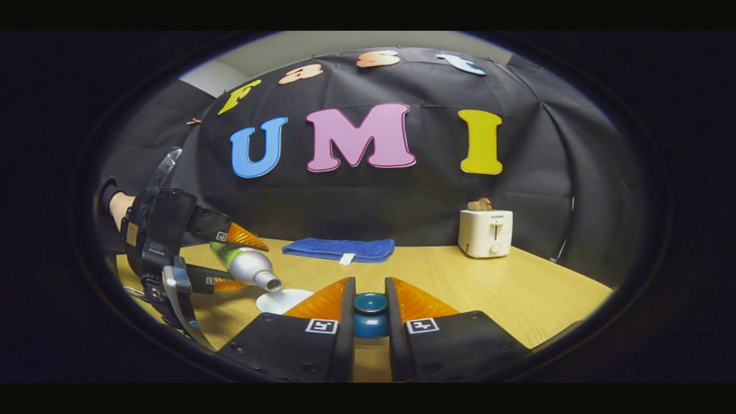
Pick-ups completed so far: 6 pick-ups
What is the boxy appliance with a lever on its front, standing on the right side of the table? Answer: A toaster
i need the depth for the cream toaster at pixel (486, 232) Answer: 0.376 metres from the camera.
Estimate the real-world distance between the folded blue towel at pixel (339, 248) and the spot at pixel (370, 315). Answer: Roughly 0.445 metres in a straight line.
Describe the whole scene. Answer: A gripper with orange fingers holds a small teal object above a light wooden table, while a second gripper on the left is by a bottle. A folded cloth and a toaster sit further back on the table. Behind them, colourful letters spelling "Fast UMI" are fixed to a black cloth backdrop.
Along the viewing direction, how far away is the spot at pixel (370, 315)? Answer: About 0.096 metres.
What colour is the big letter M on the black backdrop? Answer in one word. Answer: Pink
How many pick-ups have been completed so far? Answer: 6 pick-ups
